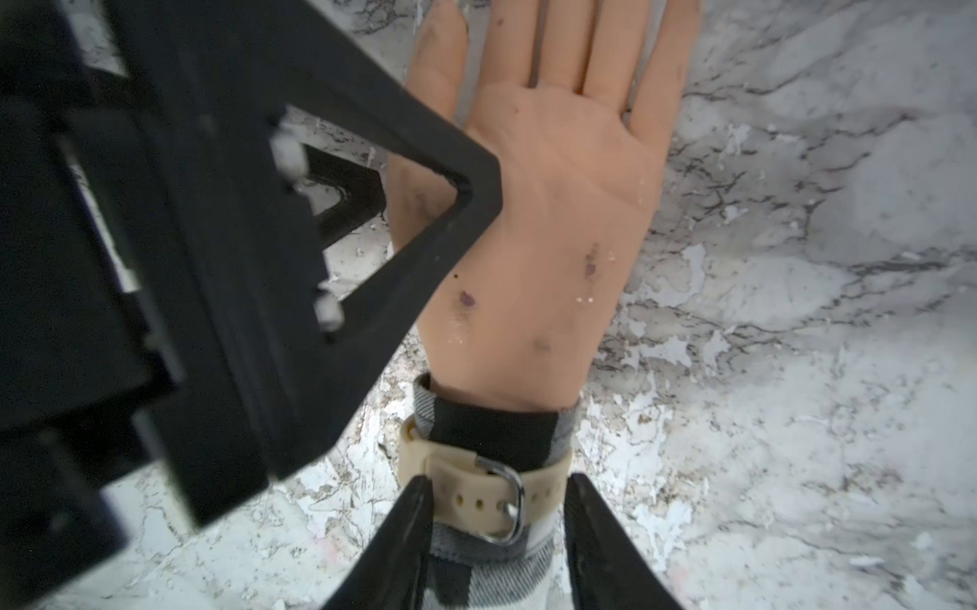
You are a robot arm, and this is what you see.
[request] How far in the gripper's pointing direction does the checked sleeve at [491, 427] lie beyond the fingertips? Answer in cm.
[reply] 1.2
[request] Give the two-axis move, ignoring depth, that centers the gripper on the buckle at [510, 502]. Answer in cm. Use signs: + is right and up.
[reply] [0.5, -0.1]
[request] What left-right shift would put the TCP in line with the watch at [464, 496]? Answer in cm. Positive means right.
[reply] -0.8
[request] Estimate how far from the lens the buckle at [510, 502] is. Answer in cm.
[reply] 9.5
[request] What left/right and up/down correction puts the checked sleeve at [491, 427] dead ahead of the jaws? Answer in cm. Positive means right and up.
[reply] [0.0, 1.3]
